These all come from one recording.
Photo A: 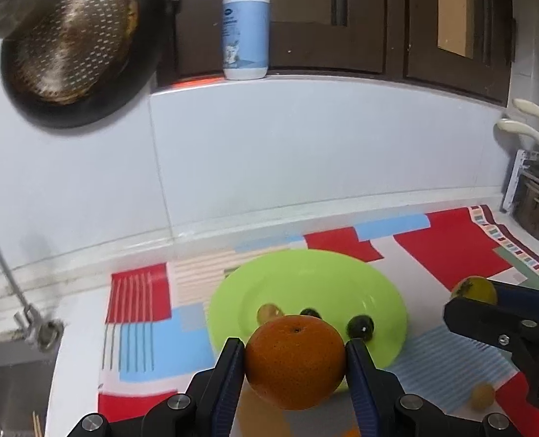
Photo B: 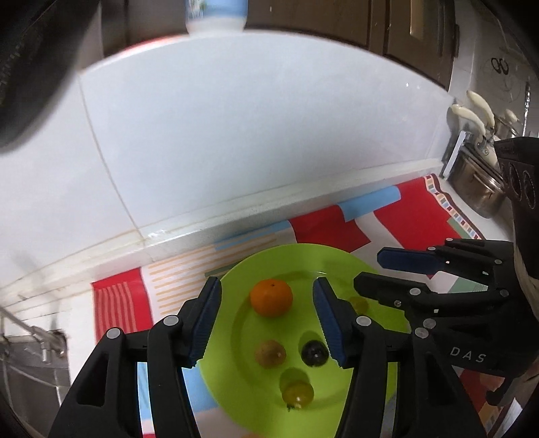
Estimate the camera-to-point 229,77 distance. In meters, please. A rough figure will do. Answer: 0.14 m
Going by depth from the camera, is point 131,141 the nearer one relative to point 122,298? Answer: yes
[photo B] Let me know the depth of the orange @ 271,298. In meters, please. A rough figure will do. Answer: 0.18 m
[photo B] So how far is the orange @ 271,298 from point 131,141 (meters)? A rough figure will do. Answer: 0.19 m
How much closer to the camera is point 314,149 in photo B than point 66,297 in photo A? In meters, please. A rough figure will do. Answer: 0.14 m
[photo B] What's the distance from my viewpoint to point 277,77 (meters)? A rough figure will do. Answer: 0.16 m
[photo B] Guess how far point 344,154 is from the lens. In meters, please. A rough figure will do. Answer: 0.26 m
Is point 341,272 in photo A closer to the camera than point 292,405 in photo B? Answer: no
